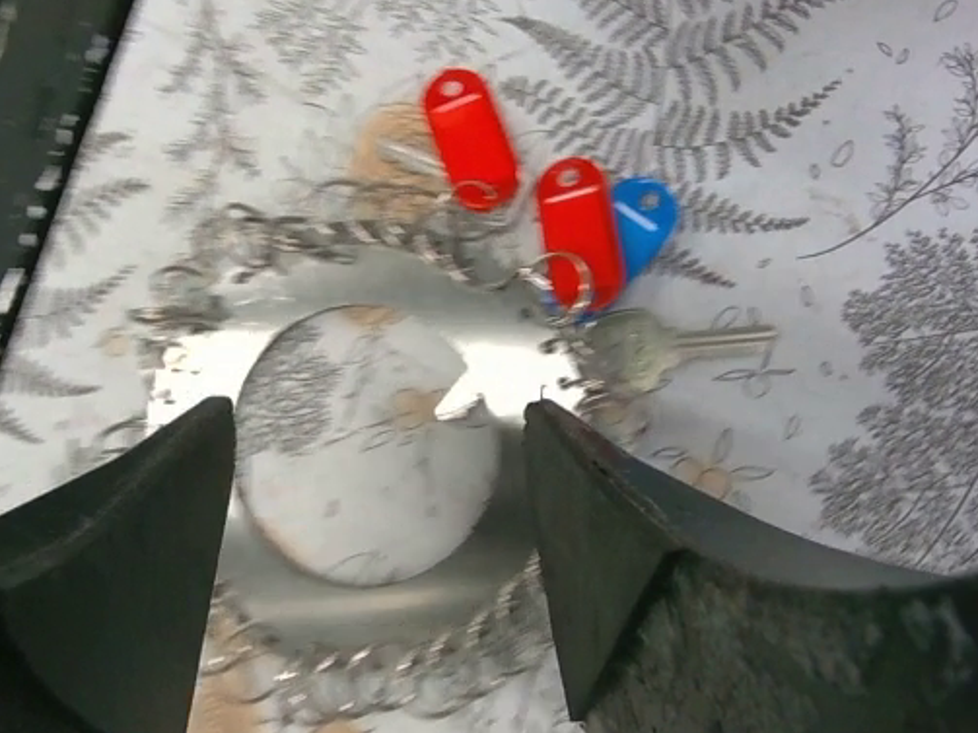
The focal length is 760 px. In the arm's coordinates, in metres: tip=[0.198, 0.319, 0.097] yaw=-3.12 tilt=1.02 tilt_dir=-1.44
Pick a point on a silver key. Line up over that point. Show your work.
Silver key: pixel (634, 345)
Spot straight below the gripper: (431, 423)
Offset right in the image ≈ 0.061 m
Offset up in the image ≈ 0.024 m
Image right, in the arm's axes = (cos(yaw), sin(yaw)) = (cos(-3.12), sin(-3.12)) = (-1.000, -0.022)
Image up, in the arm's axes = (-sin(yaw), cos(yaw)) = (0.022, -1.000)
Move = offset right × image right + offset up × image up = 0.061 × (-1.000, -0.022) + 0.024 × (0.022, -1.000) = (-0.060, -0.025) m
Target = tip + move = (0.198, 0.319) + (-0.060, -0.025) = (0.138, 0.294) m
Length of the move = √((-0.060)² + (-0.025)²) = 0.065 m
Lined up before moving (within 0.02 m)? 0.065 ≥ 0.02, so no
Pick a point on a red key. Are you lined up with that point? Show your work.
Red key: pixel (471, 139)
Spot straight below the gripper: (431, 423)
Offset right in the image ≈ 0.014 m
Offset up in the image ≈ 0.088 m
Image right, in the arm's axes = (cos(yaw), sin(yaw)) = (cos(-3.12), sin(-3.12)) = (-1.000, -0.022)
Image up, in the arm's axes = (-sin(yaw), cos(yaw)) = (0.022, -1.000)
Move = offset right × image right + offset up × image up = 0.014 × (-1.000, -0.022) + 0.088 × (0.022, -1.000) = (-0.012, -0.088) m
Target = tip + move = (0.198, 0.319) + (-0.012, -0.088) = (0.186, 0.231) m
Length of the move = √((-0.012)² + (-0.088)²) = 0.089 m
Lined up (within 0.02 m)? 0.089 ≥ 0.02, so no
